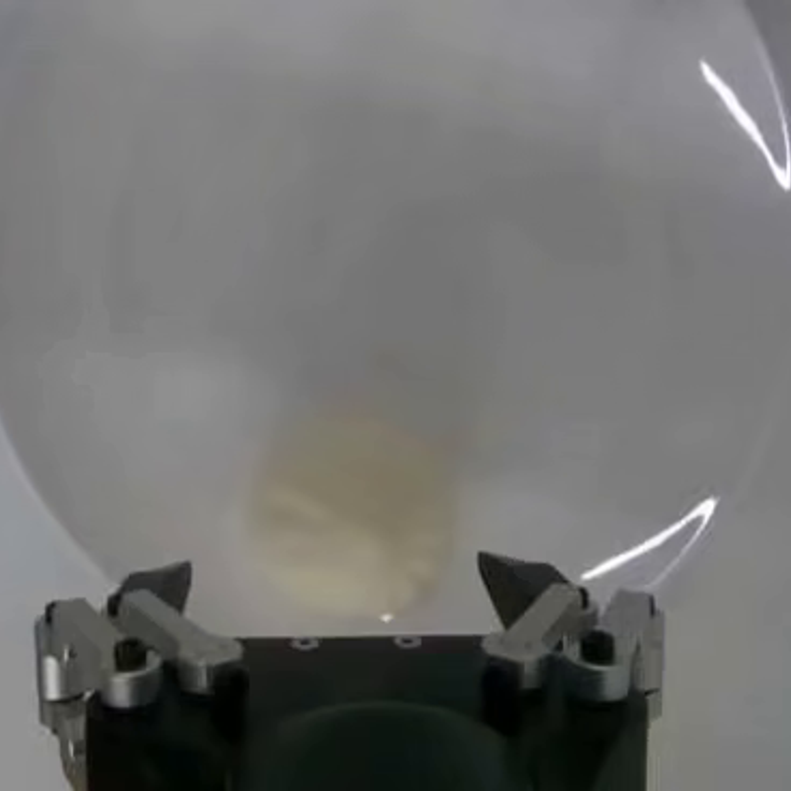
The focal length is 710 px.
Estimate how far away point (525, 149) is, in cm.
27.3
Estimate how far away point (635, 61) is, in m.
0.265
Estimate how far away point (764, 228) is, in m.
0.280
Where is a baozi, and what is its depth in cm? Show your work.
Location: (349, 512)
Edges: (311, 610), (394, 423)
Size in pixels = √((394 - 311)² + (610 - 423)²) = 205 px
Physical size ≈ 8.3 cm
Distance from the camera = focal length · physical size / size in pixels = 710 · 8.3 / 205 = 28.7 cm
